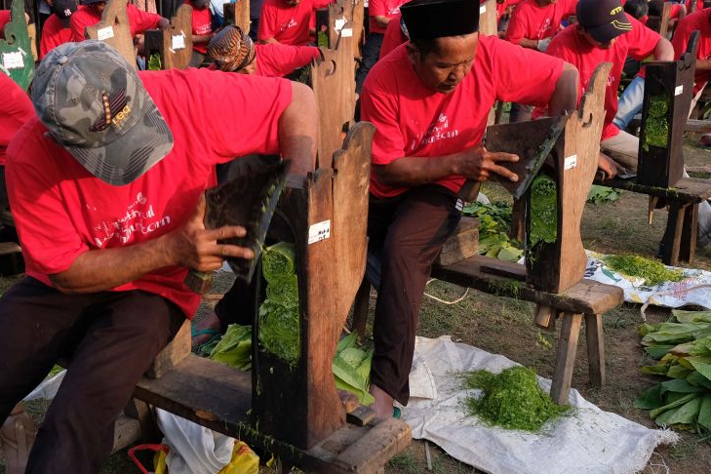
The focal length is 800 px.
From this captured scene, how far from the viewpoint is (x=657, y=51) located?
266 inches

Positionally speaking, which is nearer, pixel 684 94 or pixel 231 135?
pixel 231 135

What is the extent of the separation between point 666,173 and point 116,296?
13.1 ft

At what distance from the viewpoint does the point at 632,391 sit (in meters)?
4.04

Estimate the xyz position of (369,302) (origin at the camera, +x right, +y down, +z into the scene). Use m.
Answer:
(0.07, 0.38, 4.69)

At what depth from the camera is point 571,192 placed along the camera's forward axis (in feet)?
12.1

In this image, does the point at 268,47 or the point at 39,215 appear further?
the point at 268,47

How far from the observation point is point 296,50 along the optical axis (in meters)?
6.63

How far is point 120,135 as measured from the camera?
7.78 feet

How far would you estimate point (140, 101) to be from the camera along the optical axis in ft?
8.03

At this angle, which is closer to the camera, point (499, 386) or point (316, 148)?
point (316, 148)

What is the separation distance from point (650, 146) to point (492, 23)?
71.1 inches

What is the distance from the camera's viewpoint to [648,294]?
197 inches

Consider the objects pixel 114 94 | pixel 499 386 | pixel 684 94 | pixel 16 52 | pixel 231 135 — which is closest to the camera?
pixel 114 94

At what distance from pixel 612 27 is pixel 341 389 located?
13.3 feet

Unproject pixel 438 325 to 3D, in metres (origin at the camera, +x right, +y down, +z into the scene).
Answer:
(0.47, 0.51, 4.67)

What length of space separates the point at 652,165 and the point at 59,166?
414cm

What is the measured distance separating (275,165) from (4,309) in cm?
113

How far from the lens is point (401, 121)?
3.84 m

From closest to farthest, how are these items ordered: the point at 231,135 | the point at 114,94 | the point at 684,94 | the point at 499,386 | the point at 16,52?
the point at 114,94 → the point at 231,135 → the point at 499,386 → the point at 684,94 → the point at 16,52

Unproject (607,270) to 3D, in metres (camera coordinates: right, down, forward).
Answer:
(1.58, 0.21, 5.22)

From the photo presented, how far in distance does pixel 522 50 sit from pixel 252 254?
2286mm

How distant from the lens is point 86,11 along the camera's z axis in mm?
7178
